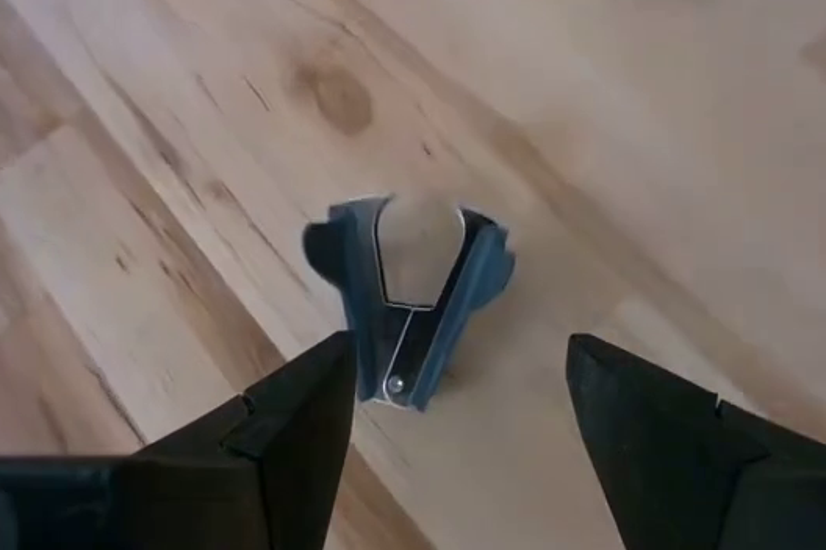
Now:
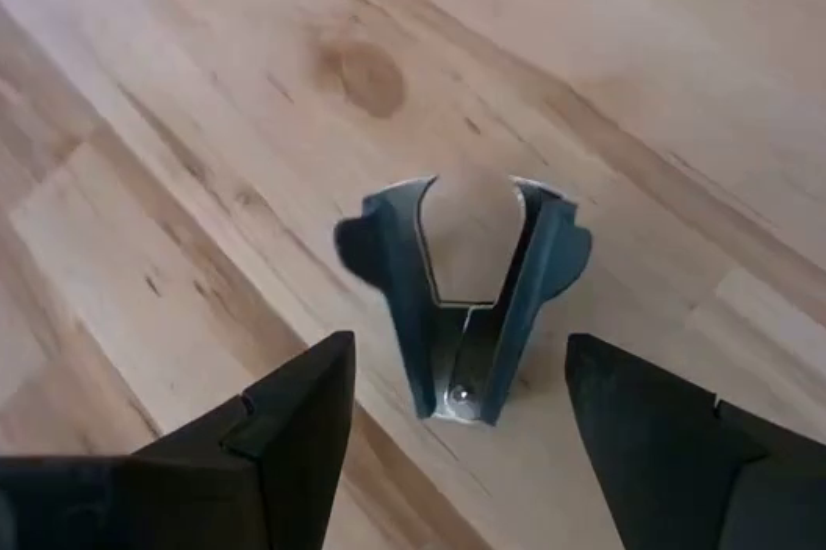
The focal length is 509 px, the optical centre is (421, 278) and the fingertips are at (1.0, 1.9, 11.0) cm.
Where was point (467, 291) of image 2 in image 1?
[410, 295]
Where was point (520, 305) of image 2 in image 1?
[453, 311]
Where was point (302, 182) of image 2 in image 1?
[271, 183]
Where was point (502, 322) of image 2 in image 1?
[438, 324]
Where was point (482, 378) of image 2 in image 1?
[416, 370]
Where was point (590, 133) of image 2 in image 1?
[525, 168]
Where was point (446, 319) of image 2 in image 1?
[395, 319]
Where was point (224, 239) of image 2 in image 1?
[193, 227]
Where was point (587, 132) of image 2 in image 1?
[523, 166]
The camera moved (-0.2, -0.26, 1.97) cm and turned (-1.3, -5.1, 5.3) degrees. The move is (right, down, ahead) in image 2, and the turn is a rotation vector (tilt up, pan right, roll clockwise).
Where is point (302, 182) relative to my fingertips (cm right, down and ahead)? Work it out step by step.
In image 1: (271, 183)
Lens distortion: small
Without the rotation = (271, 183) rotated by (1.3, 5.1, -5.3) degrees = (310, 185)
Parallax in x = 310 - 302 = 8 px, too small to triangulate
Depth by eye ≈ 15.2 cm
Right of the camera = (x - centre x) × depth / focal length = (302 - 421) × 15.2 / 509 = -3.6 cm
Down from the camera = (y - centre y) × depth / focal length = (182 - 278) × 15.2 / 509 = -2.9 cm
From the fingertips = (right, down, depth) - fingertips = (-3.6, -2.9, 15.2) - (1.0, 1.9, 11.0) = (-4.6, -4.8, 4.2) cm
Between the fingers? no
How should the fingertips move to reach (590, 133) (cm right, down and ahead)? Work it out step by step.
In image 1: (525, 168)
Lens distortion: small
Without the rotation = (525, 168) rotated by (1.3, 5.1, -5.3) degrees = (562, 142)
Parallax in x = 562 - 590 = -28 px
Pixels from centre = 562 - 421 = 141 px
Depth = (focal length × move right - pixels from centre × move ahead) / parallax = (509 × (-0.2) - 141 × 1.97) / (-28) = (-101.8 - 277.77) / (-28) = -379.57 / (-28) = 13.6 cm
Right of the camera = (x - centre x) × depth / focal length = (590 - 421) × 13.6 / 509 = 4.5 cm
Down from the camera = (y - centre y) × depth / focal length = (133 - 278) × 13.6 / 509 = -3.9 cm
From the fingertips = (right, down, depth) - fingertips = (4.5, -3.9, 13.6) - (1.0, 1.9, 11.0) = (3.5, -5.8, 2.6) cm
Between the fingers? no
